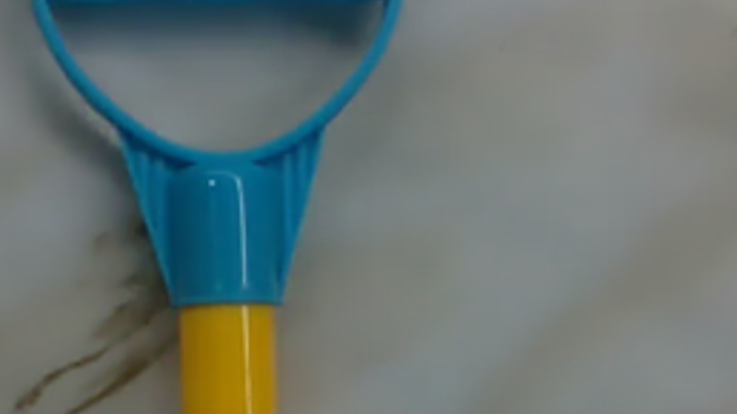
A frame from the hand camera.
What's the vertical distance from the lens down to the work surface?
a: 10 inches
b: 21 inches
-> a
